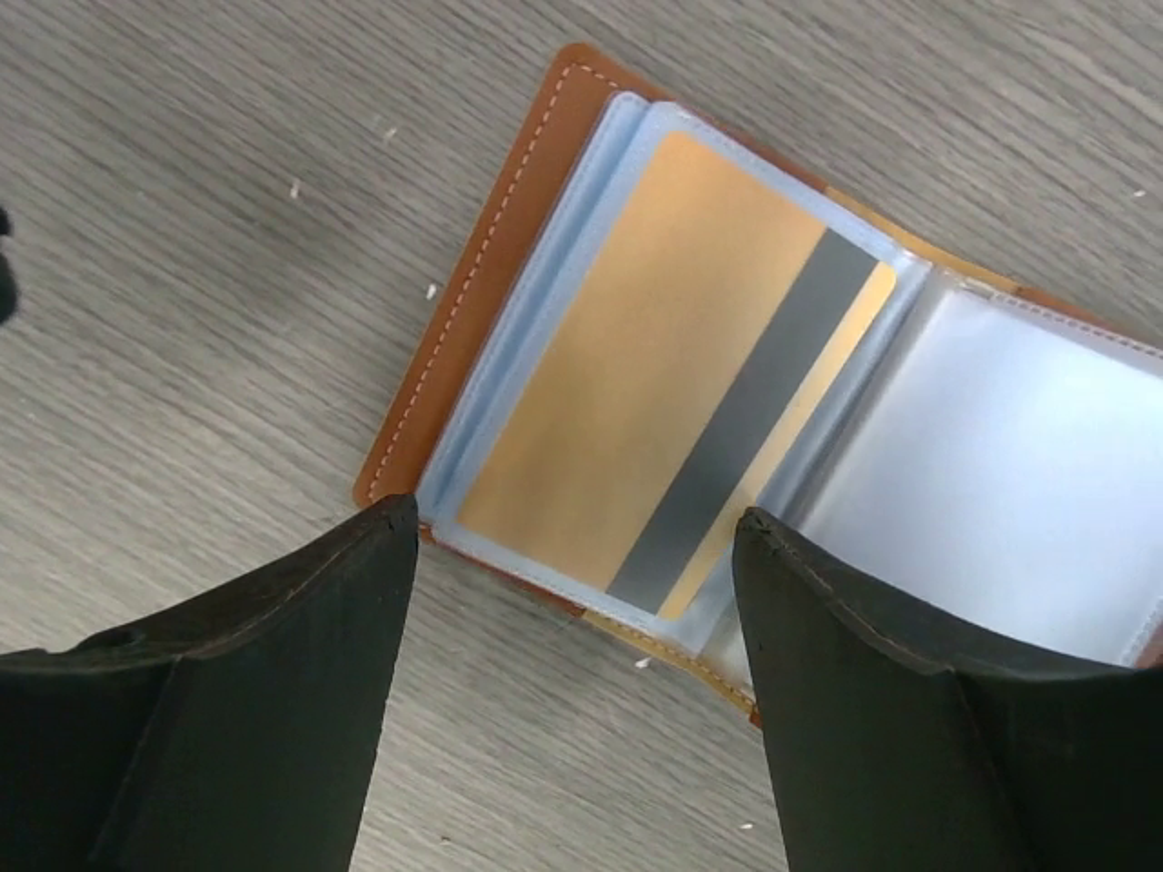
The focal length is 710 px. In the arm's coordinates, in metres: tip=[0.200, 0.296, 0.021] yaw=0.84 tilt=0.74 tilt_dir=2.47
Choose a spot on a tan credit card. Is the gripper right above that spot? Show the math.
Tan credit card: at (720, 309)
Going straight down, the gripper lands at: (570, 521)
Gap right in the picture ≈ 0.029 m
Gap up in the picture ≈ 0.044 m
Picture right, in the arm's axes = (cos(yaw), sin(yaw)) = (cos(0.84), sin(0.84)) = (0.667, 0.745)
Picture up, in the arm's axes = (-sin(yaw), cos(yaw)) = (-0.745, 0.667)
Move = gap right * picture right + gap up * picture up = 0.029 * (0.667, 0.745) + 0.044 * (-0.745, 0.667) = (-0.013, 0.051) m
Target = tip + move = (0.200, 0.296) + (-0.013, 0.051) = (0.187, 0.347) m
Distance to move = sqrt((-0.013)^2 + 0.051^2) = 0.053 m
Lined up (within 0.02 m)? 0.053 >= 0.02, so no
